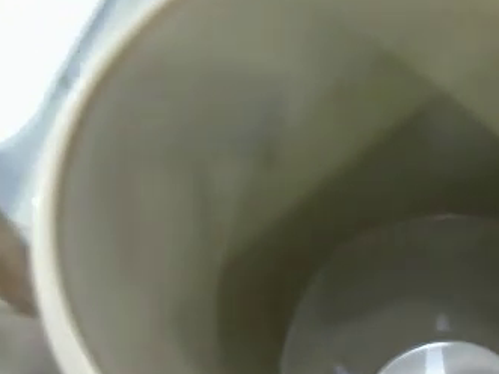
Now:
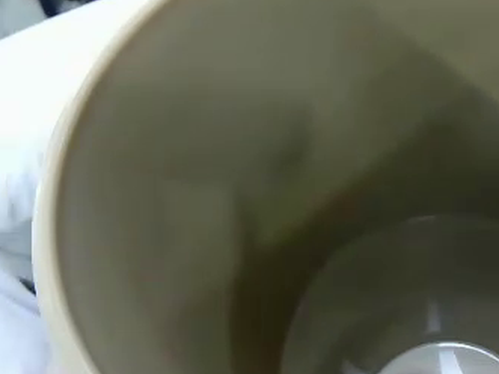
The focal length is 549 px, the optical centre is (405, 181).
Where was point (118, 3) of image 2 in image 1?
out of view
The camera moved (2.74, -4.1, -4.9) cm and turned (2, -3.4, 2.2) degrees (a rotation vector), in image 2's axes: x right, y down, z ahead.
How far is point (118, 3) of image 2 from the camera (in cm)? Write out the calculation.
Same point in image 1: out of view, so can't triangulate
Depth ≈ 99.9 cm
